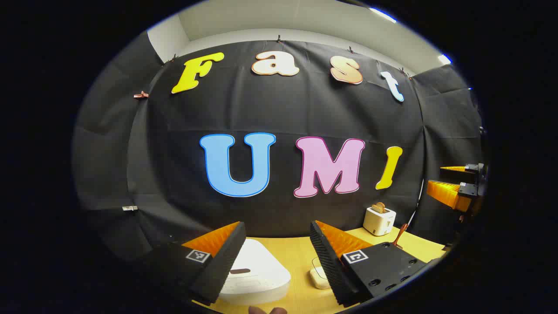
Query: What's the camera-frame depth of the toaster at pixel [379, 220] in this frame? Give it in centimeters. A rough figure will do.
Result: 55
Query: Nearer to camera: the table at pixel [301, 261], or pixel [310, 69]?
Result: table at pixel [301, 261]
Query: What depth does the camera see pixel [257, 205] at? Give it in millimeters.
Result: 625
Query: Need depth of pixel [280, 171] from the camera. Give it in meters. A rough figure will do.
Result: 0.60
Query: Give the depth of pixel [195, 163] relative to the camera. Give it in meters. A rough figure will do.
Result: 0.57
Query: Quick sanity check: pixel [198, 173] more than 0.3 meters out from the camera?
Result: yes
